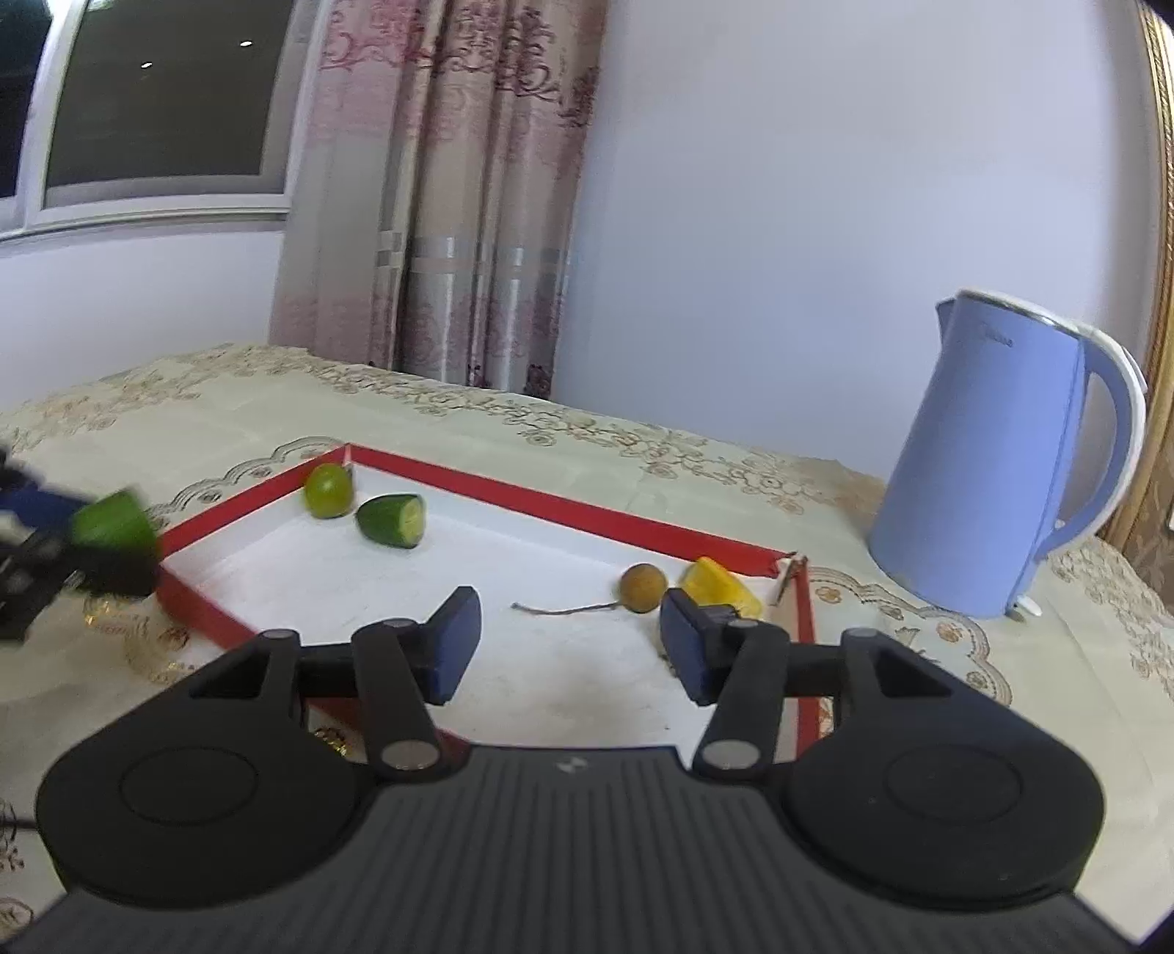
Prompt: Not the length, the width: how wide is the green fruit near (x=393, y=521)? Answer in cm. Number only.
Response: 3.0

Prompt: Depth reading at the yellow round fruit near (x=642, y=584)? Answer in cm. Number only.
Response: 28.5

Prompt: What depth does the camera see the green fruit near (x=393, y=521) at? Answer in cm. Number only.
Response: 30.3

